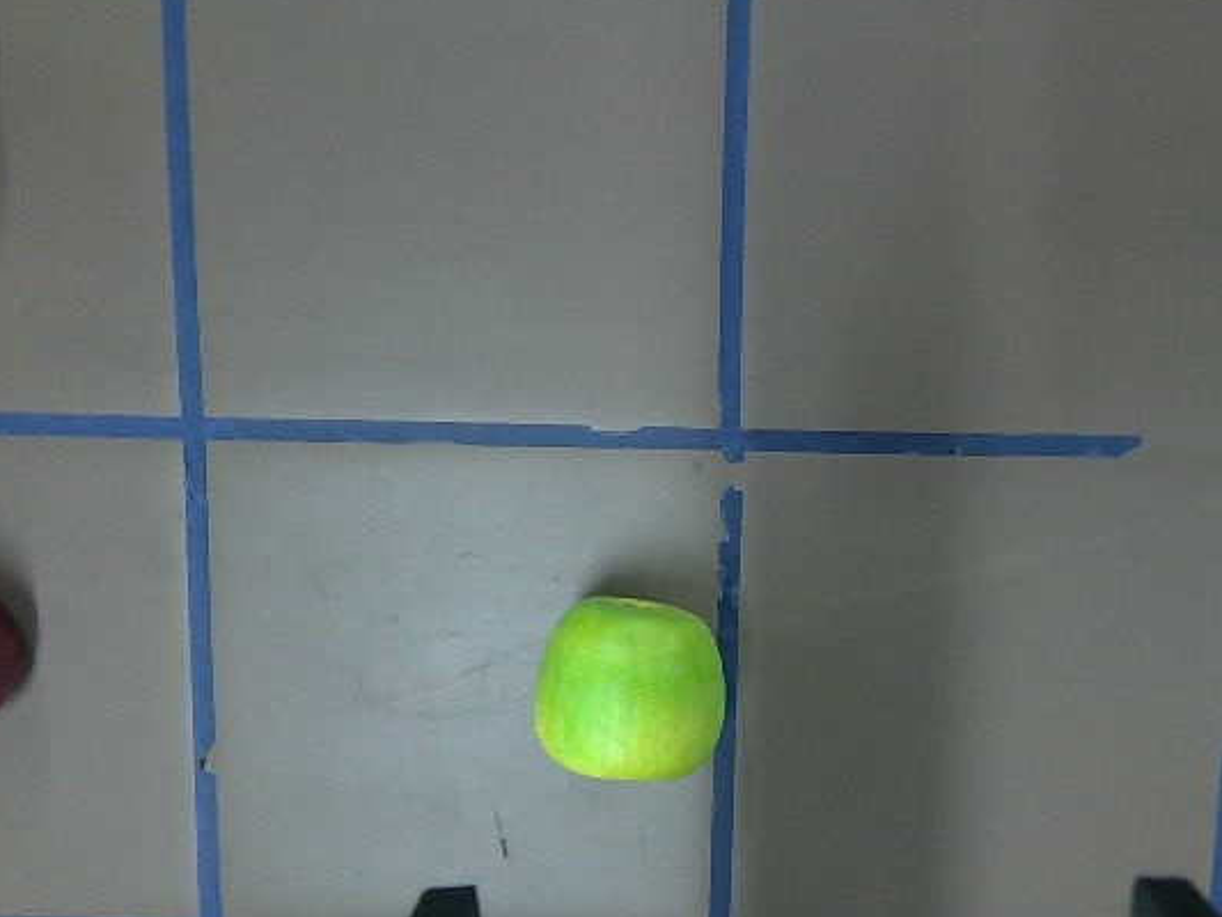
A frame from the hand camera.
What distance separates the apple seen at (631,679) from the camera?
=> 43.5 cm
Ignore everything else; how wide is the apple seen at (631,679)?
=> 7.7 cm
